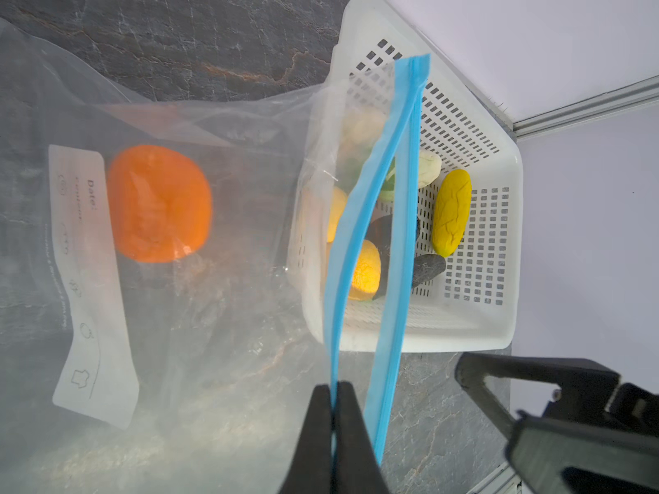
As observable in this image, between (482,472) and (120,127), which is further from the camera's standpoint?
(482,472)

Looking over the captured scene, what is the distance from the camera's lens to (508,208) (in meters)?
0.405

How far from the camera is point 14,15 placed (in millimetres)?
173

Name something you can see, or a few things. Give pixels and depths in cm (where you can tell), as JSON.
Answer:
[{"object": "zipper", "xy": [403, 192]}, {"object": "zip-top bag", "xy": [205, 299], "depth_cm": 24.2}]

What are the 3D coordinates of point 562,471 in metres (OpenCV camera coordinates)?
(0.080, 0.072, 0.096)

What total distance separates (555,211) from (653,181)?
0.155m

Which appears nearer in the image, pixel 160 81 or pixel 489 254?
pixel 160 81

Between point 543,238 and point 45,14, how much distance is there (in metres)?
0.846

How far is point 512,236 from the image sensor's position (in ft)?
1.306

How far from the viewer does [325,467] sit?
63mm

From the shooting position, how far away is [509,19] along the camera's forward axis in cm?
43.6

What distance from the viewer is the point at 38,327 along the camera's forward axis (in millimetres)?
180

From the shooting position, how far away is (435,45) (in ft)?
1.608

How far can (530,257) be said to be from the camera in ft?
2.195

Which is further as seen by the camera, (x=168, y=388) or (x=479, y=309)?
(x=479, y=309)

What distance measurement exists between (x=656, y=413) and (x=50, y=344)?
13.37 inches

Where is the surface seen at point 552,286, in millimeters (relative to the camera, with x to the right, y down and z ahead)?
(505, 83, 634)
